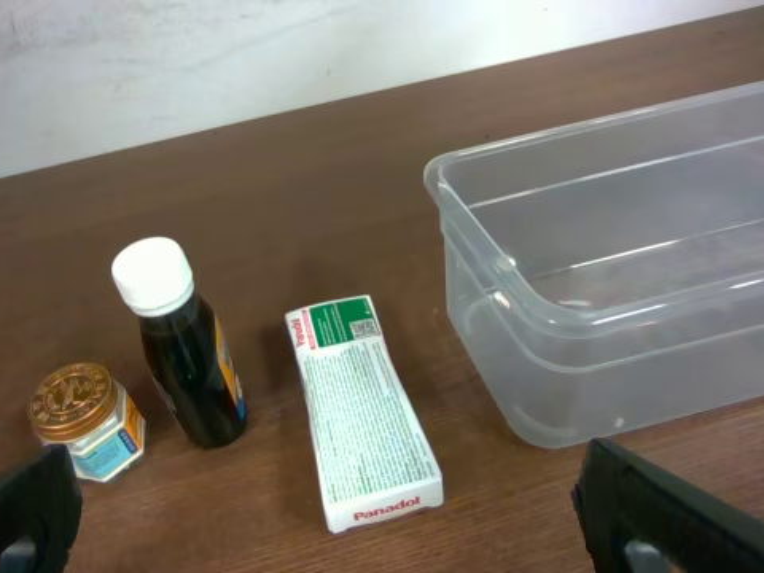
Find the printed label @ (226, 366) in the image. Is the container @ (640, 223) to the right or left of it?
right
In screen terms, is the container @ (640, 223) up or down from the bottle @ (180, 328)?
up
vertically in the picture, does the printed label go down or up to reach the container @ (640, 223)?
up
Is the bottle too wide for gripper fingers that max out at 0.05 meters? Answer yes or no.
no
